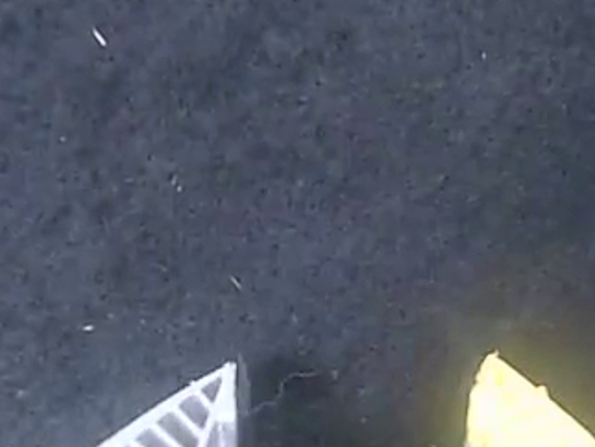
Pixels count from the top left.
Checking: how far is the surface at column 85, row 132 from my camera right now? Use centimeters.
Approx. 13.5 cm.

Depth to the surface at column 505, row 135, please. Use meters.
Approx. 0.137 m.

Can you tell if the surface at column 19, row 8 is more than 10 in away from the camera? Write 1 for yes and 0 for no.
0

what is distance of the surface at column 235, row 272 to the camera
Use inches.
Approx. 5.3 in.

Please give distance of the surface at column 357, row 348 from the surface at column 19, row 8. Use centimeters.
Approx. 7.5 cm.

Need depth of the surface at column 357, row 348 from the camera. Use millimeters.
Approx. 136 mm.

